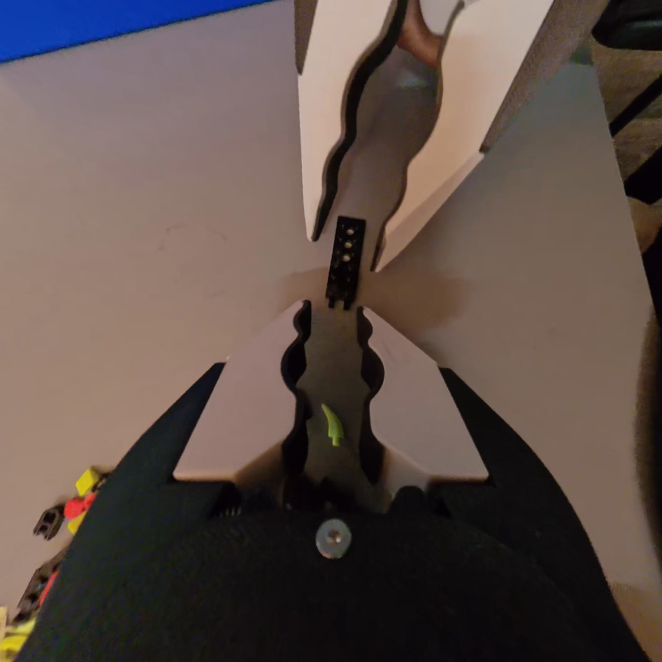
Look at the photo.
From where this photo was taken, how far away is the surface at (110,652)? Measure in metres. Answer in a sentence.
The z-distance from the camera to the surface at (110,652) is 0.039 m.
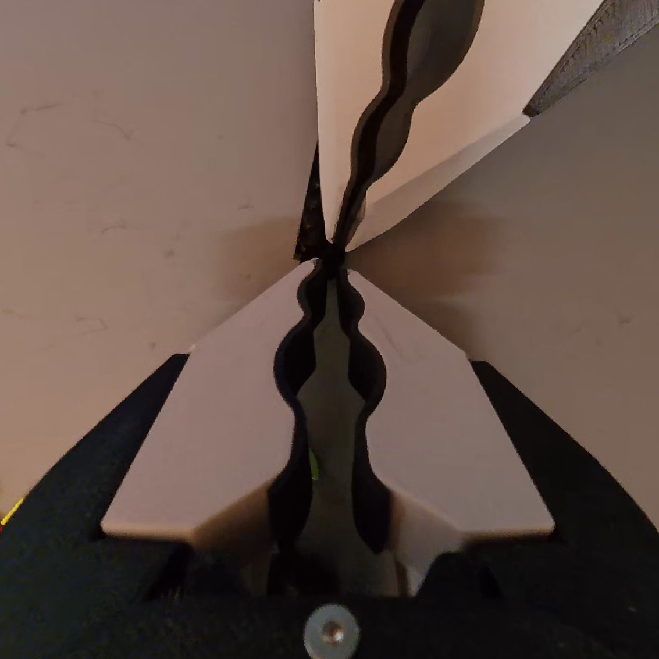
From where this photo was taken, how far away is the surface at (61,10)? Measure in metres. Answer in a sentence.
The z-distance from the camera to the surface at (61,10) is 0.156 m.
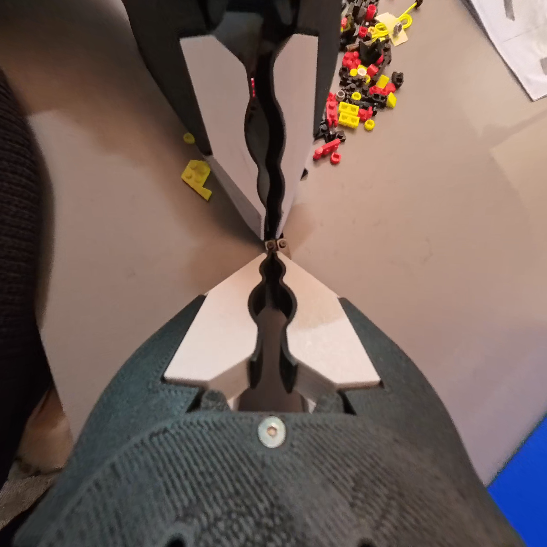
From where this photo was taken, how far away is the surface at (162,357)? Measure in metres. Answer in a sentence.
The z-distance from the camera to the surface at (162,357) is 0.070 m.
